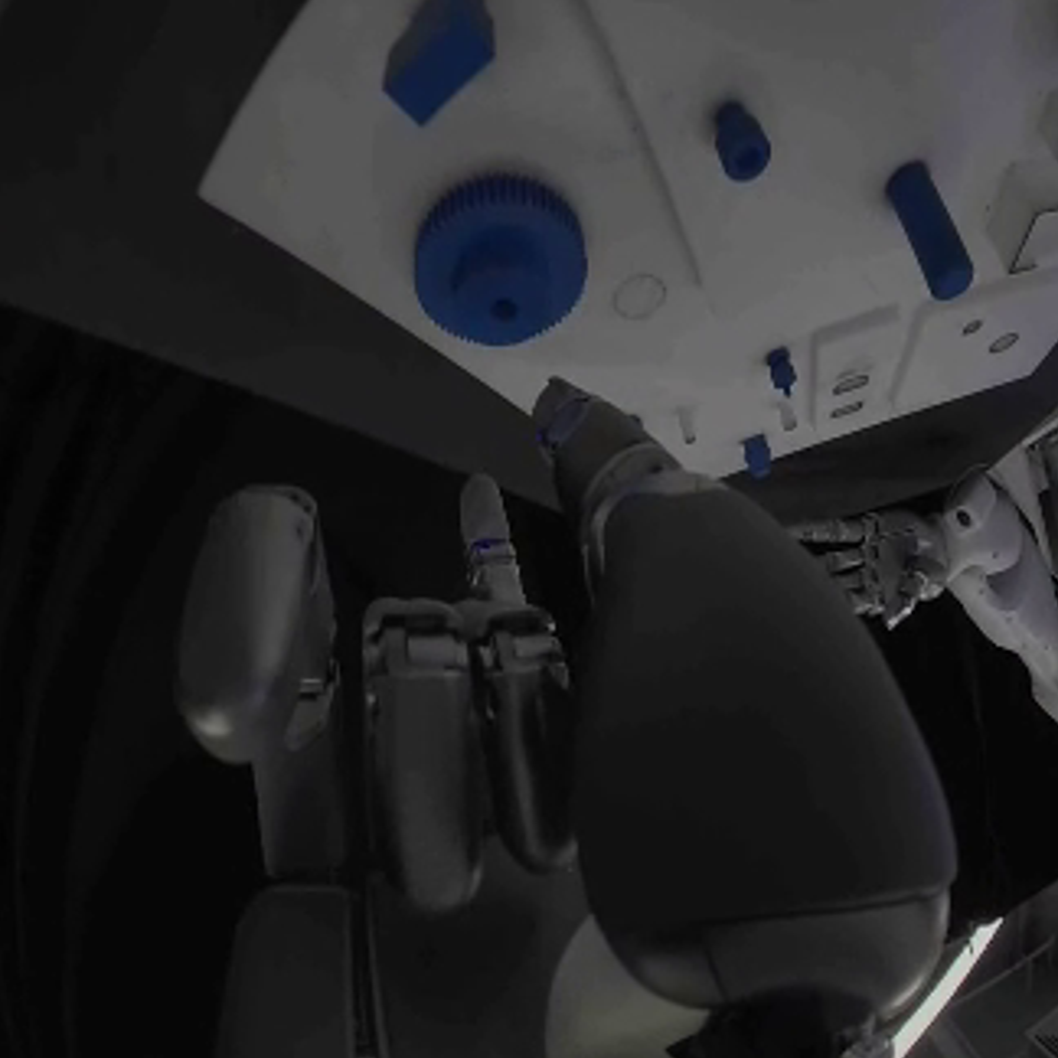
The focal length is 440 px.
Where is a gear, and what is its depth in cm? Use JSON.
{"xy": [497, 256], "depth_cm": 12.4}
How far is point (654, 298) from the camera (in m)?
0.178
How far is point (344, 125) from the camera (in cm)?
8.7
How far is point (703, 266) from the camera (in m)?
0.146
